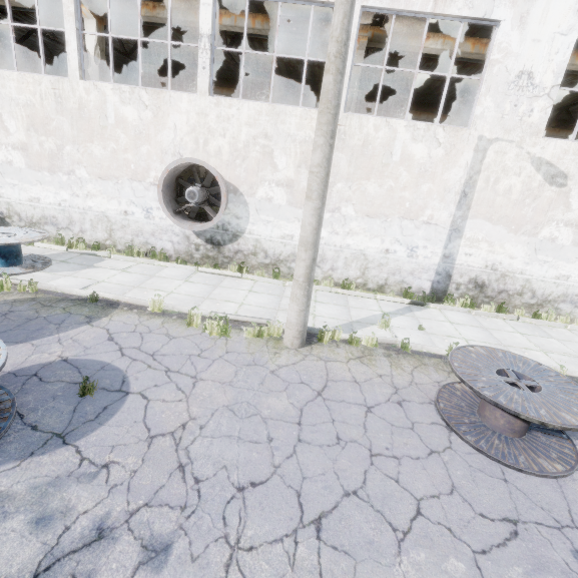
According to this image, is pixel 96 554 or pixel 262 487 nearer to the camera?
pixel 96 554

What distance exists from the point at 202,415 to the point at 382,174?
27.8 feet

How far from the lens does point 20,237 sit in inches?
349

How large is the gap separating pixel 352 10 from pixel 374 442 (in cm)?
666

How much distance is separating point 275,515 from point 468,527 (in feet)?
7.28

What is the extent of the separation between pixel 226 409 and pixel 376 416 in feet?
7.90

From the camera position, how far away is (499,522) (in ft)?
12.7

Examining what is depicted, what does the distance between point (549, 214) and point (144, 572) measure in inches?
490

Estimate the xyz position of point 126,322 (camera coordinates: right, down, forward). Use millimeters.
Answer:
(-3568, 718, 7075)

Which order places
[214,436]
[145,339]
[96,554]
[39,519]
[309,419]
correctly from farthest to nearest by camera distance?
1. [145,339]
2. [309,419]
3. [214,436]
4. [39,519]
5. [96,554]

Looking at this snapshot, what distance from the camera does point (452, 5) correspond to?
27.1 ft

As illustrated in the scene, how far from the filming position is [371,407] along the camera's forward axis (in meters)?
5.48

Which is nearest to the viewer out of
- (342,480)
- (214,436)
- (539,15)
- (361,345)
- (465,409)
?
(342,480)

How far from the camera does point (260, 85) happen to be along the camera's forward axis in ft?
83.0

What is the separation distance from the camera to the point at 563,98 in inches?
780

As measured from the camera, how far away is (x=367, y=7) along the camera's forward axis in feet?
28.0

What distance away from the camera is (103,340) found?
20.7 ft

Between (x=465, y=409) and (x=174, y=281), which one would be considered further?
(x=174, y=281)

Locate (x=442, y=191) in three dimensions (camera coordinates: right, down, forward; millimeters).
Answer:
(4732, -3010, 9812)

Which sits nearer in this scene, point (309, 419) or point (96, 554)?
point (96, 554)

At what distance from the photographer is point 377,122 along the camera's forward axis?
368 inches

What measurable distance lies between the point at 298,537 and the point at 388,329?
5848 millimetres

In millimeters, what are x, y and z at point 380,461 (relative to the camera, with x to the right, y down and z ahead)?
(1249, 2356, 4460)
